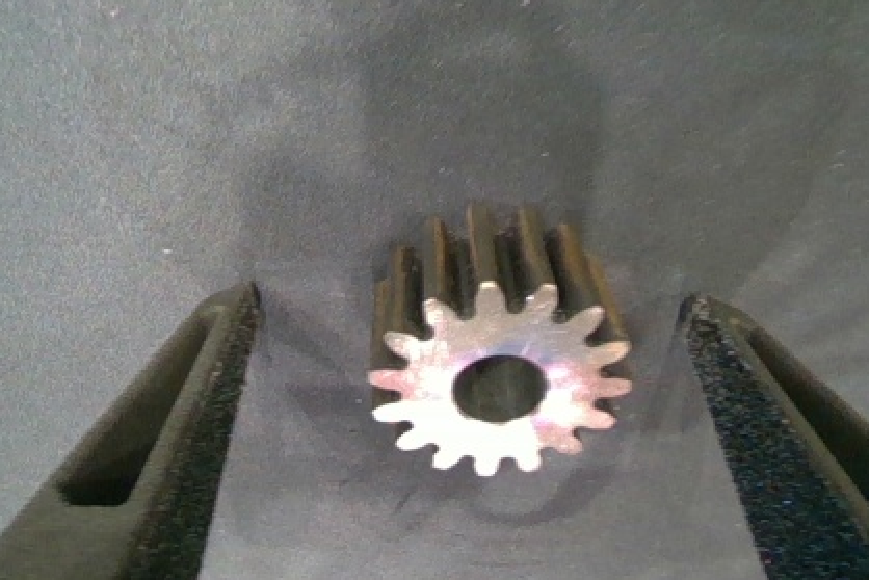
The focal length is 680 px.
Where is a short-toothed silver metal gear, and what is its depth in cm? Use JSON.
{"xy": [502, 341], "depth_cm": 10.2}
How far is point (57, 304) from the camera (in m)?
0.127
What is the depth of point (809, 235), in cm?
11.8
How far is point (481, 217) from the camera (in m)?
0.112
